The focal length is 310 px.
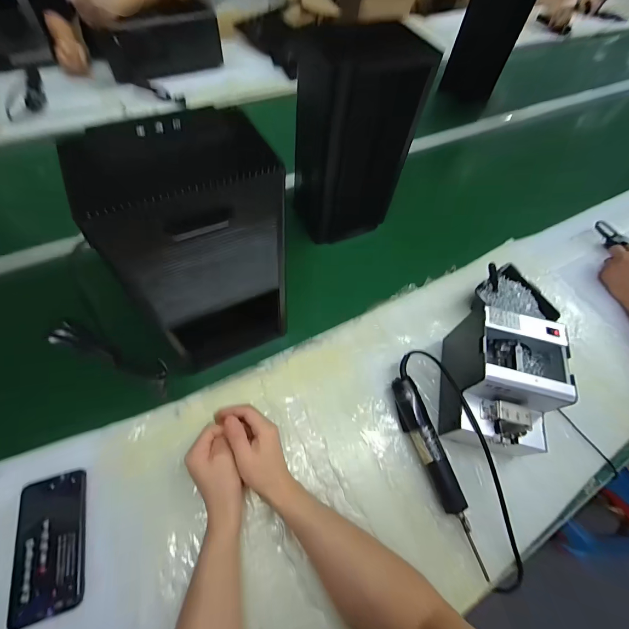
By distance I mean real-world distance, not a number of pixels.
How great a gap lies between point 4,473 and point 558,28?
8.604 feet

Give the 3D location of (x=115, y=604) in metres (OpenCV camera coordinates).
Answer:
(-0.241, 0.350, 0.381)

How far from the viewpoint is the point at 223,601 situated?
1.187 ft

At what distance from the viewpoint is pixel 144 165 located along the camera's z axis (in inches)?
10.97

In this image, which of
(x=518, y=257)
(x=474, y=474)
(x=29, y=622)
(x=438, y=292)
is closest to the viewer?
(x=29, y=622)

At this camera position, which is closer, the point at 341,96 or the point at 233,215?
the point at 233,215

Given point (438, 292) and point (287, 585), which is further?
point (438, 292)

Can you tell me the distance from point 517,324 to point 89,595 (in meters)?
0.663

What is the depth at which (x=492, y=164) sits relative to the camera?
5.457ft

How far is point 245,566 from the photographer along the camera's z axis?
41.5 cm

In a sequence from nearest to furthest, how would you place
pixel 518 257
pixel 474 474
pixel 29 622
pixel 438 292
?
pixel 29 622
pixel 474 474
pixel 438 292
pixel 518 257

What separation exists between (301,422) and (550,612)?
61.28 inches

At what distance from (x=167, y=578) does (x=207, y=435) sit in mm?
179

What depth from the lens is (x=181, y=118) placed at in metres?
0.335

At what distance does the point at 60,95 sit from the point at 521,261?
132.4 centimetres

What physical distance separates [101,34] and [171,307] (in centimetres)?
105.2

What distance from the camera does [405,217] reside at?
0.673 meters

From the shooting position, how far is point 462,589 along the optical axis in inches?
16.52

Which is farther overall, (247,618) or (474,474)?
(474,474)

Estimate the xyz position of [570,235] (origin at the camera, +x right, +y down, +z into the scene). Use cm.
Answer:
(61.9, -19.1, 76.0)

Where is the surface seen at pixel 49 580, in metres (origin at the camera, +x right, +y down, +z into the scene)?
(-0.321, 0.322, 0.381)

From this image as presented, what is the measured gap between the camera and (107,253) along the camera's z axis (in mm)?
287

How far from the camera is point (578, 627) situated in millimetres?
1182
